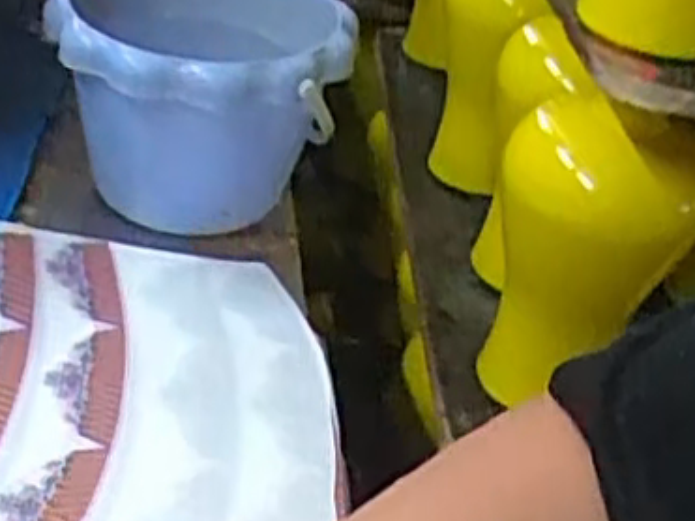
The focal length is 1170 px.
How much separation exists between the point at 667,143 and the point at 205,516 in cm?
30.4

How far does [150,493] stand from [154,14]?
1.031 ft

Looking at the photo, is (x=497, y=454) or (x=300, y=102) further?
(x=300, y=102)

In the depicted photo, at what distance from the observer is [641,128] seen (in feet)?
1.96

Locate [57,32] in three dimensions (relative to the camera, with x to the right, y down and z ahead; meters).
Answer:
(-0.145, -0.114, 0.576)

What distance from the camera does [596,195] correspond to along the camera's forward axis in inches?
23.33

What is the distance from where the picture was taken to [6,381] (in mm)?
508

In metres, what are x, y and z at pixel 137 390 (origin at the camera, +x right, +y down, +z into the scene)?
(-0.093, 0.058, 0.515)

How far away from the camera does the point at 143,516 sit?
1.490 ft

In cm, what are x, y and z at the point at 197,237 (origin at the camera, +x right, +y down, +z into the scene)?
(-8.4, -1.3, 65.5)

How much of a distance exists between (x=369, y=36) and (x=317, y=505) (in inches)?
33.84

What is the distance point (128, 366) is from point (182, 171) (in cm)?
12.3

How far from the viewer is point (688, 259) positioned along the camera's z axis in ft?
2.08

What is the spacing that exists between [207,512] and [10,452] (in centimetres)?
8.5

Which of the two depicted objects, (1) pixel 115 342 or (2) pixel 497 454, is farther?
(1) pixel 115 342

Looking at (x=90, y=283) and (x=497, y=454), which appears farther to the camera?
(x=90, y=283)

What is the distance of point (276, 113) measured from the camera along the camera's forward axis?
0.58 meters

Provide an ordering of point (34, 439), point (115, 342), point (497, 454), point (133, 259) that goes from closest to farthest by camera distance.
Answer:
point (497, 454) → point (34, 439) → point (115, 342) → point (133, 259)

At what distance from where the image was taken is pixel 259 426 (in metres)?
0.51

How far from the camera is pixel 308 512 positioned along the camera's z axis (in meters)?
0.47

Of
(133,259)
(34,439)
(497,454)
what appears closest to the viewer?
(497,454)

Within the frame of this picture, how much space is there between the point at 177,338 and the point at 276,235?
0.12 meters

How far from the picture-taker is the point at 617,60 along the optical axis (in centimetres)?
51.3
